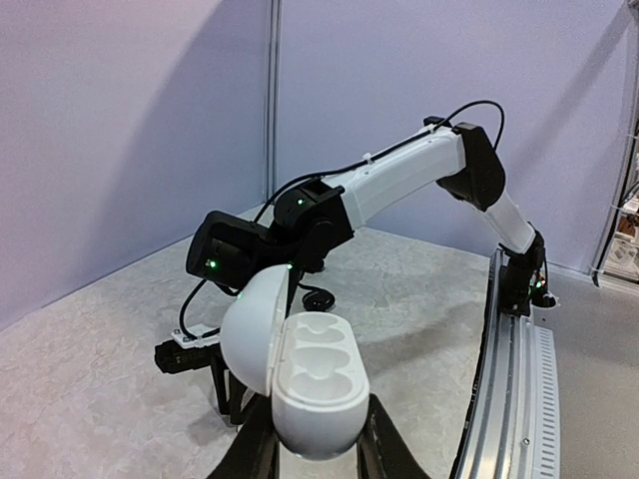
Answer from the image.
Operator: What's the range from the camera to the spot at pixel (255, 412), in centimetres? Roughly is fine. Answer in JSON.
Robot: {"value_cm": 8}
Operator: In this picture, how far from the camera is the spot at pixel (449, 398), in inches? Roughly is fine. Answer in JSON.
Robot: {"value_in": 16}
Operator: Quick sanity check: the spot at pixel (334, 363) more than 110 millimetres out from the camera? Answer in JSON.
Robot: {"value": false}
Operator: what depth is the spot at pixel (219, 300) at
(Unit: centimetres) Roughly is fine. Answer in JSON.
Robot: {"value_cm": 58}
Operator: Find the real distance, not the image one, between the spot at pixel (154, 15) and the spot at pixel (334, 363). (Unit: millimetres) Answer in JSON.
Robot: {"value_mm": 797}
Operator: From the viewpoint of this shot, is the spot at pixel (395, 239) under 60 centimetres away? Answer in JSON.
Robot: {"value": false}
